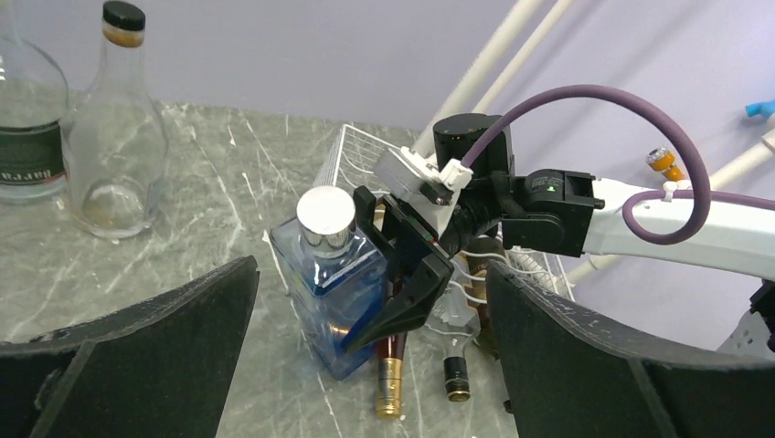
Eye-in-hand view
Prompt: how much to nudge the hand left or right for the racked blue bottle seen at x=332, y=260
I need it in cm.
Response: Just about 2.8 centimeters to the left.

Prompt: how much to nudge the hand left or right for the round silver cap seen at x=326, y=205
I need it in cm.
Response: Just about 2.9 centimeters to the left.

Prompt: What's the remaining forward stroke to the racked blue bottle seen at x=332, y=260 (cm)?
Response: 5.3 centimeters more.

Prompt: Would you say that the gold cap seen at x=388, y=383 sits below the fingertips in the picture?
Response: Yes.

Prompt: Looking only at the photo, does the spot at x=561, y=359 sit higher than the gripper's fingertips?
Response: No.

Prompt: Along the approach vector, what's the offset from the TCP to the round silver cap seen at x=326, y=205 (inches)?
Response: It's 2.8 inches.

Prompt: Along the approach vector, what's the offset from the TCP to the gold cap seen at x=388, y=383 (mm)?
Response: 61 millimeters or so.

